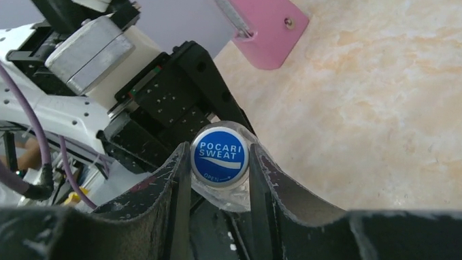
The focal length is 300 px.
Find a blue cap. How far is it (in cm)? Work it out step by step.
Pixel: (219, 148)
Edges: (219, 126), (219, 186)
Size in the image = 186 - 126 = 60 px
Real size ≈ 2.8 cm
Depth = focal length · real size / size in the image = 300 · 2.8 / 60 = 14.0 cm
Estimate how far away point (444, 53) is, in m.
0.288
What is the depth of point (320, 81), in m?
0.398
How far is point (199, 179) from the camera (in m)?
0.136
